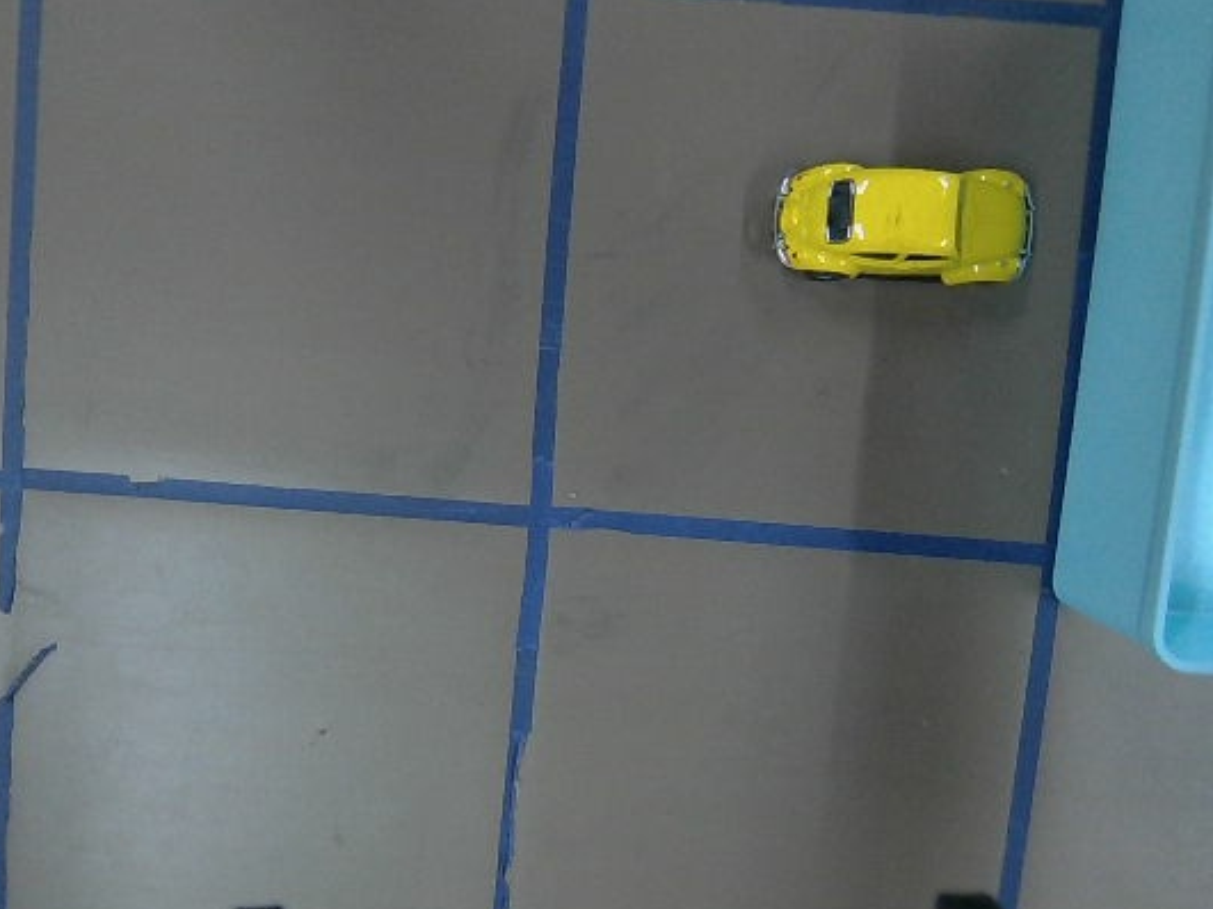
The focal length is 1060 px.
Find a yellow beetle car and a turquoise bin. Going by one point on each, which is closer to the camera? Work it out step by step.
Yellow beetle car: pixel (848, 220), depth ~ 45.3 cm
Turquoise bin: pixel (1152, 562), depth ~ 39.6 cm
Compare the depths: 39.6 < 45.3
Answer: turquoise bin
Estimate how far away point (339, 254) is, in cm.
48.3
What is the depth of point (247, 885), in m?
0.51
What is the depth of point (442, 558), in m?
0.50
